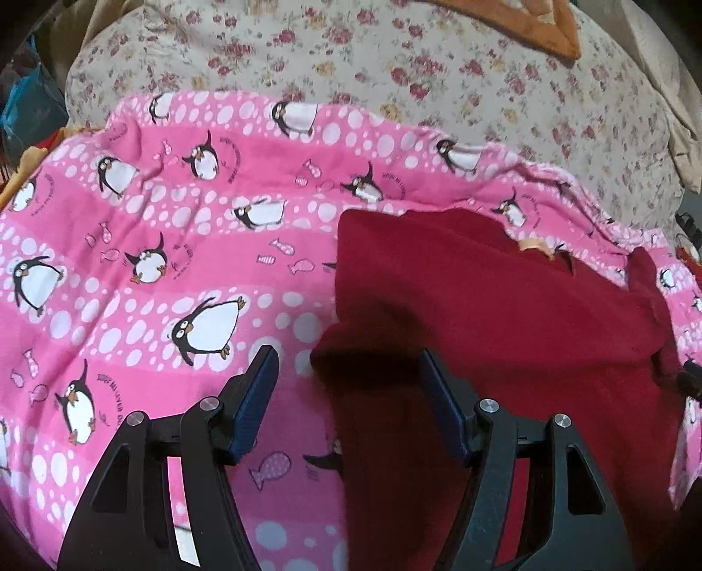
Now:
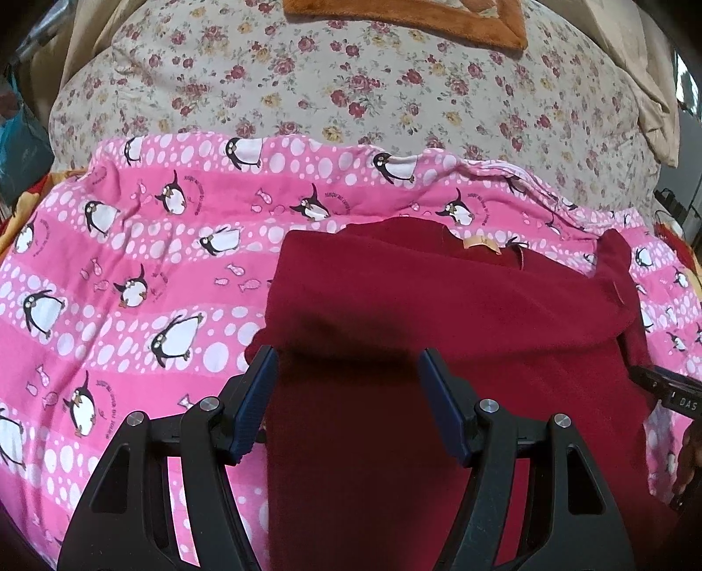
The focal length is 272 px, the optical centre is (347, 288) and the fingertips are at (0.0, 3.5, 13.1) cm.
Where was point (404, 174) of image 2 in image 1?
[467, 164]
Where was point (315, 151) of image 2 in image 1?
[375, 126]
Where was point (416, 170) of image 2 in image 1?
[479, 162]
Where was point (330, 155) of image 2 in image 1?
[392, 133]
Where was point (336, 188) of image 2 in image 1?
[395, 169]
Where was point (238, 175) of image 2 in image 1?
[284, 142]
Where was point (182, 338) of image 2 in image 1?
[217, 328]
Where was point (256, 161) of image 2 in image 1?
[307, 129]
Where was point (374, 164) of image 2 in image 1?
[436, 149]
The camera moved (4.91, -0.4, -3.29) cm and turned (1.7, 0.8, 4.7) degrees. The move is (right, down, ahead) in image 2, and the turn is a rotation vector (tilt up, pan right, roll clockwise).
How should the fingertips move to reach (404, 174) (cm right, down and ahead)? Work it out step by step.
In image 1: (467, 164)
Lens distortion: too large to triangulate
Estimated depth ≈ 28.9 cm
Right of the camera ≈ 6.6 cm
Down from the camera ≈ -13.1 cm
From the fingertips = (right, down, depth) − fingertips = (6.6, -13.1, 28.9) − (0.0, 3.5, 13.1) = (6.6, -16.6, 15.8) cm
If I closed now, would that point be between the fingertips? no
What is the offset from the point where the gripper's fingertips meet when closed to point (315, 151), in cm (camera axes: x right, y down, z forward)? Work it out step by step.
In image 1: (375, 126)
Lens distortion: too large to triangulate
Estimated depth ≈ 28.2 cm
Right of the camera ≈ -3.7 cm
Down from the camera ≈ -15.6 cm
From the fingertips = (right, down, depth) − fingertips = (-3.7, -15.6, 28.2) − (0.0, 3.5, 13.1) = (-3.7, -19.1, 15.1) cm
If I closed now, would that point be between the fingertips? no
